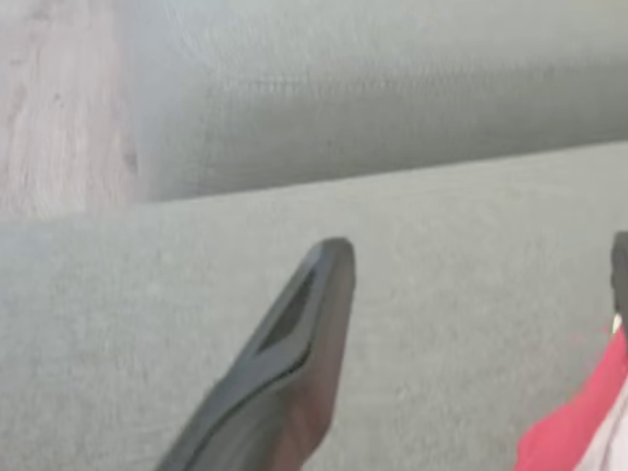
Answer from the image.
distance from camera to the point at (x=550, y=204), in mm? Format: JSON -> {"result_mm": 316}
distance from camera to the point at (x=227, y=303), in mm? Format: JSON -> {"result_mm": 267}
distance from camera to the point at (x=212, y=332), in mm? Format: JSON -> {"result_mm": 253}
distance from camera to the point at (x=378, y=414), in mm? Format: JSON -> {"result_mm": 219}
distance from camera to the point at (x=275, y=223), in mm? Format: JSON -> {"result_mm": 313}
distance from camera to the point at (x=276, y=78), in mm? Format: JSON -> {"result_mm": 502}
